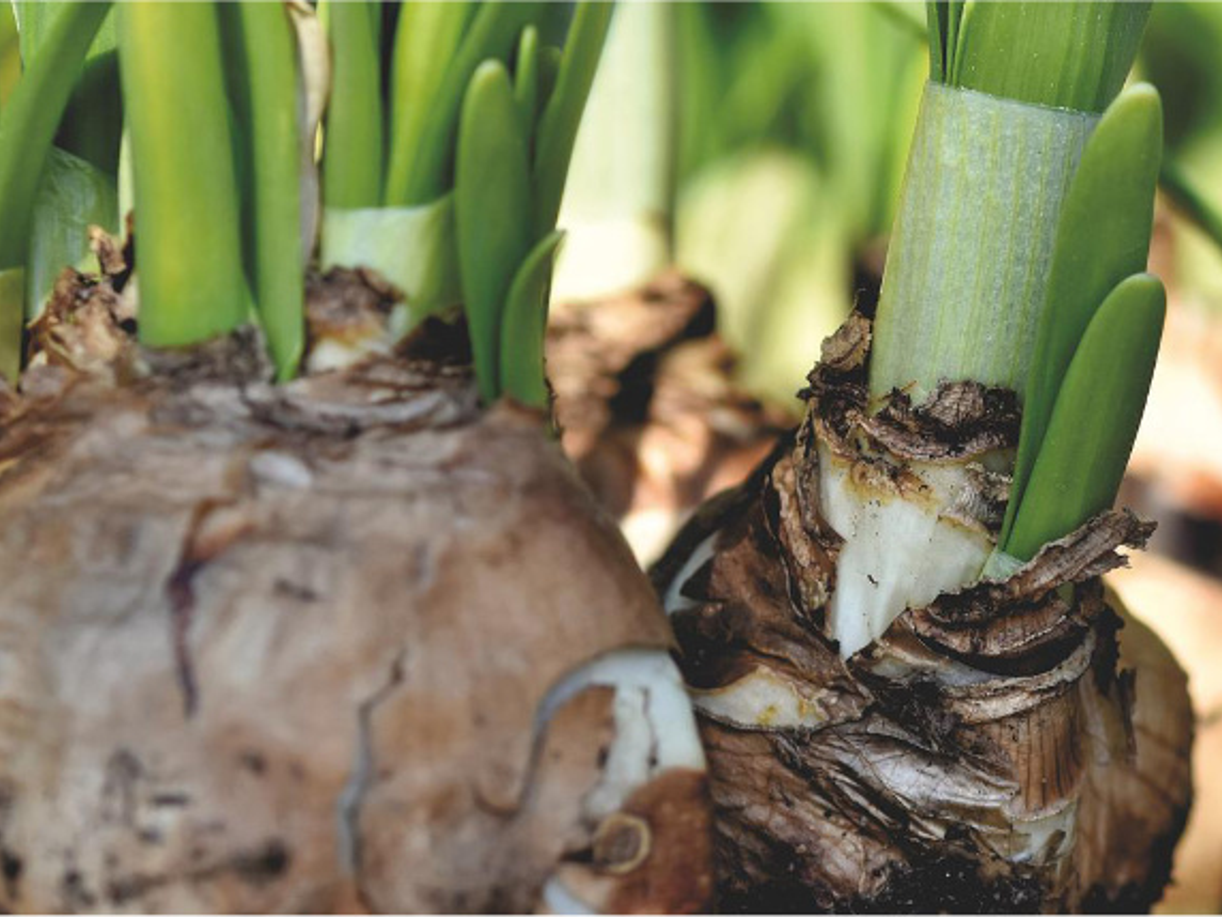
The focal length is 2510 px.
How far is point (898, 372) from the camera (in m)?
0.165
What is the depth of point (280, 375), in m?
0.157
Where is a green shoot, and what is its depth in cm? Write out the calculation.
Position in the image: (1090, 261)
Edge pixels: (1003, 531), (1144, 86)
Apparent size = sqrt((1144 - 1003)**2 + (531 - 86)**2) = 467 px
Real size ~ 2.9 cm
Depth = focal length * real size / apparent size = 2510 * 2.9 / 467 = 15.6 cm
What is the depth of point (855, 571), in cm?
16.4
